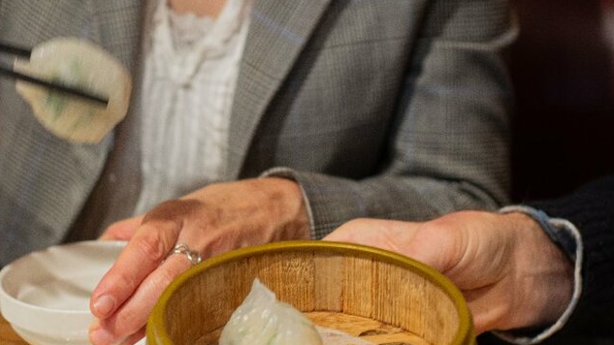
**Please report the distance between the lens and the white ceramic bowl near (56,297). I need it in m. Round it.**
0.91 m

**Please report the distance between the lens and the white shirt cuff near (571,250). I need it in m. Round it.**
0.95 m

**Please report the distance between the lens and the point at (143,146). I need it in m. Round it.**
1.13 m

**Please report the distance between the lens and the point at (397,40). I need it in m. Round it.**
1.06 m

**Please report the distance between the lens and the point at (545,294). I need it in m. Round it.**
0.94 m

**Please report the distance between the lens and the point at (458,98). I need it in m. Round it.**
1.08 m

